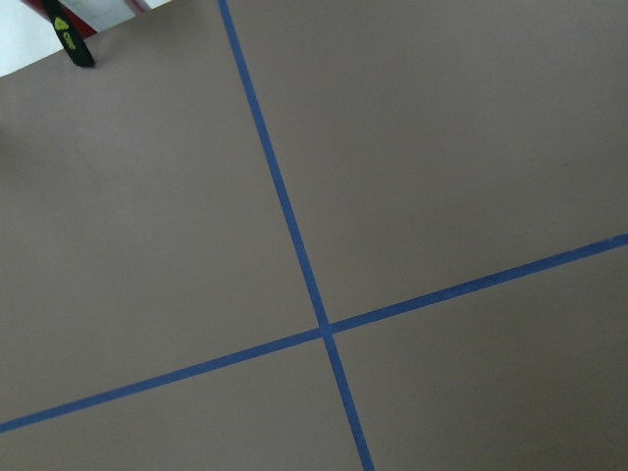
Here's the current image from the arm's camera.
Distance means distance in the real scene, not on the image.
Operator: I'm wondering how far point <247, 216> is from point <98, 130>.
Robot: 205 millimetres
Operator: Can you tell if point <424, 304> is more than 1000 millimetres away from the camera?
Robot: no
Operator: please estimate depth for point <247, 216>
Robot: 470 millimetres
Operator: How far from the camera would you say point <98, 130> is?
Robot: 513 millimetres
